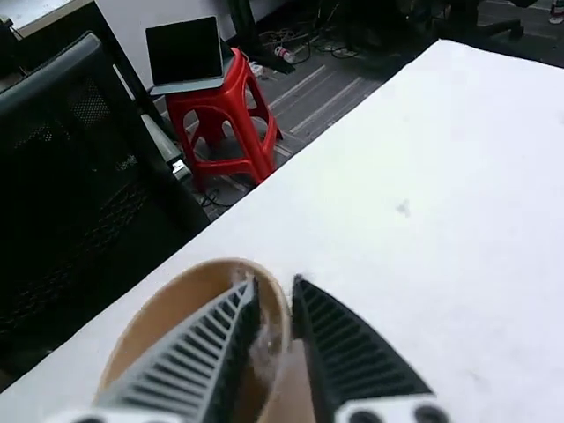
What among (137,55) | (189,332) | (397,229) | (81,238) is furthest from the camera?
(137,55)

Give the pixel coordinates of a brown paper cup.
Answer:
(167, 308)

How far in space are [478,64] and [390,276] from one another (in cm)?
29.4

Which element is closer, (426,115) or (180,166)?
(426,115)

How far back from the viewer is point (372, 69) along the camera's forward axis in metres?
1.438

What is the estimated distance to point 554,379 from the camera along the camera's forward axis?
274mm

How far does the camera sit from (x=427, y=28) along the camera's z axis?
1354 mm

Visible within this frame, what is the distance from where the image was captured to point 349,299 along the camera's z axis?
33.1 cm

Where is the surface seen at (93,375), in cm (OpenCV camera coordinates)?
(-15.6, 14.6, 34.9)

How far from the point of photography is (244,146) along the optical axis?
43.90 inches

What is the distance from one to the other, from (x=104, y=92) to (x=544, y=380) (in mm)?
501

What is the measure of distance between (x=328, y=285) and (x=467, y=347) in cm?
11.2

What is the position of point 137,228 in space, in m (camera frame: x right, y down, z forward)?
(-0.217, 0.034, 0.640)

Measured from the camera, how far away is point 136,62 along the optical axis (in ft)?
4.627

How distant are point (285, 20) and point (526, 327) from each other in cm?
171.3

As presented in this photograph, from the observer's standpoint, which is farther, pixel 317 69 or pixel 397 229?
pixel 317 69

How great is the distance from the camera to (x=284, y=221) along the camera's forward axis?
0.386 metres

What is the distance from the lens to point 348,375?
0.086m
